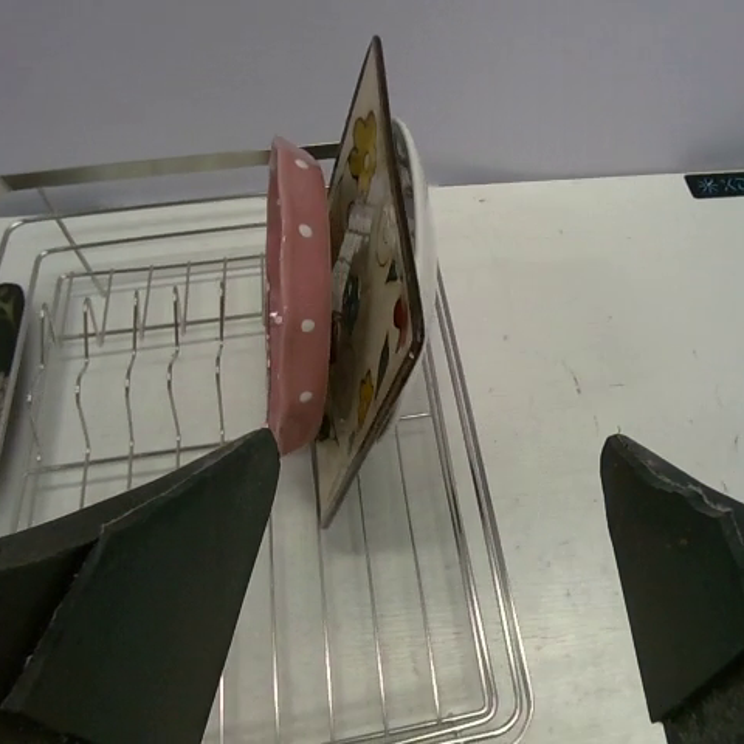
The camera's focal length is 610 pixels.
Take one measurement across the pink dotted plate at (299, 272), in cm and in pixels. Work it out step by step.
Actual size ≈ 16.4 cm
Edges: (299, 149), (299, 447)
Apparent size = 447 − 149 = 298 px
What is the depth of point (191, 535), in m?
0.102
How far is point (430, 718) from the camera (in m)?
0.363
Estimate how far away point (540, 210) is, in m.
0.575
